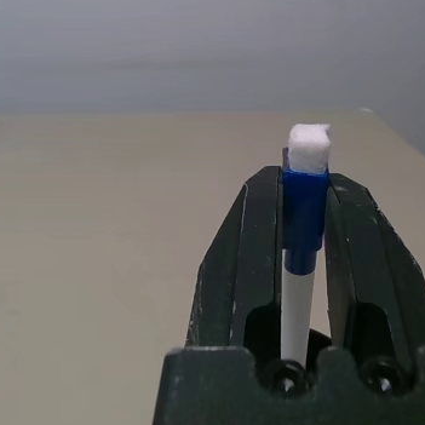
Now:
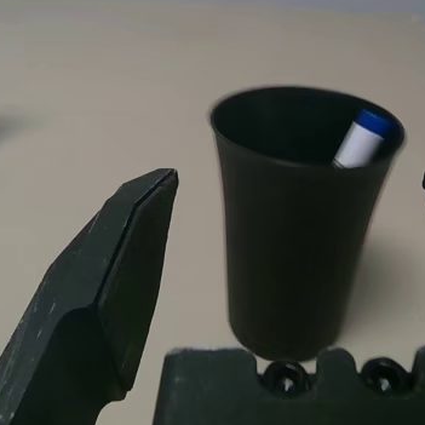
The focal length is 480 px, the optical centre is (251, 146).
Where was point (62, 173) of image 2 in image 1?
[11, 378]
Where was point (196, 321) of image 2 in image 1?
out of view
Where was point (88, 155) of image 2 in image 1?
[41, 346]
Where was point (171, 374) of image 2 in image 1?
on the gripper
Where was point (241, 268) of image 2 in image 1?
out of view
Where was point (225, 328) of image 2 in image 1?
out of view
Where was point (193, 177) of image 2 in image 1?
[154, 363]
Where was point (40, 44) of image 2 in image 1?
out of view
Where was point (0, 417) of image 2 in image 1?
on the gripper
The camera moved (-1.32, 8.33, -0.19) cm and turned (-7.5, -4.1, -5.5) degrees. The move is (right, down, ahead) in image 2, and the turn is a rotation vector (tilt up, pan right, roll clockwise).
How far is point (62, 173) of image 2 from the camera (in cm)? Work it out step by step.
Match in image 1: (11, 378)
Lens distortion: small
Corrected for the turn = (11, 378) rotated by (7.5, 4.1, 5.5) degrees = (46, 279)
Disparity in y = 279 - 173 = 106 px
Pixels from centre = 279 - 146 = 133 px
Depth = (focal length × move down - pixels from centre × move ahead) / disparity = (480 × 8.33 - 133 × (-0.19)) / 106 = (3998.4 - (-25.27)) / 106 = 4023.67 / 106 = 38.0 cm
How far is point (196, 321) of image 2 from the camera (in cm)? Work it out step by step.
Match in image 1: out of view, so can't triangulate
Depth by eye ≈ 24.9 cm
